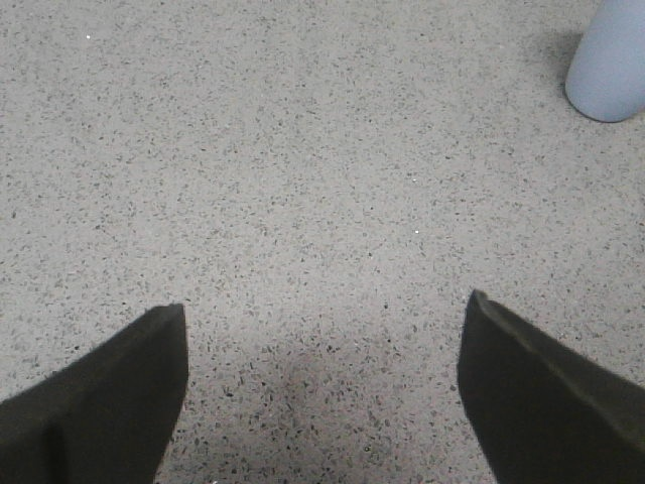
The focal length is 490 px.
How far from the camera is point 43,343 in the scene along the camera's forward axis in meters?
0.258

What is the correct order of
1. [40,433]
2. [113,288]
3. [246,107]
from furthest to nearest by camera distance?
[246,107]
[113,288]
[40,433]

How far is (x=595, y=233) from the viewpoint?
0.320m

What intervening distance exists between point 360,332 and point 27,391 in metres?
0.215

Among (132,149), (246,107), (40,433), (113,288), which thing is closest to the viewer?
(40,433)

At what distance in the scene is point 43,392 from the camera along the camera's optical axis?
0.073 metres

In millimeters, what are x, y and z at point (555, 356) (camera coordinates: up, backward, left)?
(-23, -84, -39)

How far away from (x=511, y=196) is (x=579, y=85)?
0.343 feet

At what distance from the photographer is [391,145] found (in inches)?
13.36

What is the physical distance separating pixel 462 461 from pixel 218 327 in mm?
142

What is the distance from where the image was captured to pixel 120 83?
0.345 m

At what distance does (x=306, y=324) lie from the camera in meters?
0.275

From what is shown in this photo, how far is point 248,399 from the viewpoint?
0.253 m

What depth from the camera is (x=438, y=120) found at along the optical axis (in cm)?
35.4

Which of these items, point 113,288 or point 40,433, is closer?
point 40,433

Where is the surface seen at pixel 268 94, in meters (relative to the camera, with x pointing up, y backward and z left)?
(0.089, -0.352, 0.039)

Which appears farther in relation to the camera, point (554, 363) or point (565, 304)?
point (565, 304)

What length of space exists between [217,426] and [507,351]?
192 mm

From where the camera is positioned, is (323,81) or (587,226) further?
(323,81)

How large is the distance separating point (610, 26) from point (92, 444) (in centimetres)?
36.1

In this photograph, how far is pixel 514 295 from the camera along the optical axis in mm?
294

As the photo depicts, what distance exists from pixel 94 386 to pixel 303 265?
0.711 feet

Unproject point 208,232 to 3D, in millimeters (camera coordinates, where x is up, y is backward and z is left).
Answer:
(-8, -296, 69)
